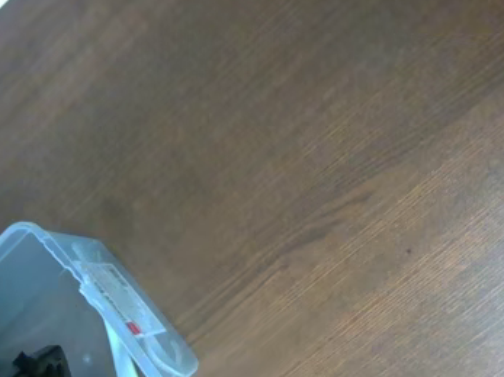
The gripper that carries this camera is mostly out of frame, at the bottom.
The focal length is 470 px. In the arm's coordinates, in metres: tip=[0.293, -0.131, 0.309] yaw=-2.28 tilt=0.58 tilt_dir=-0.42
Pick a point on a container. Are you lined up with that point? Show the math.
Container: at (45, 293)
Going straight down, the gripper lands at: (368, 286)
Offset right in the picture ≈ -0.315 m
Offset up in the picture ≈ -0.014 m
Picture right, in the arm's axes = (cos(yaw), sin(yaw)) = (cos(-2.28), sin(-2.28)) = (-0.651, -0.759)
Picture up, in the arm's axes = (-sin(yaw), cos(yaw)) = (0.759, -0.651)
Move = offset right × picture right + offset up × picture up = -0.315 × (-0.651, -0.759) + (-0.014) × (0.759, -0.651) = (0.194, 0.248) m
New position = tip + move = (0.293, -0.131) + (0.194, 0.248) = (0.487, 0.117) m
Length of the move = √(0.194² + 0.248²) = 0.315 m
Lined up (within 0.02 m)? 0.315 ≥ 0.02, so no
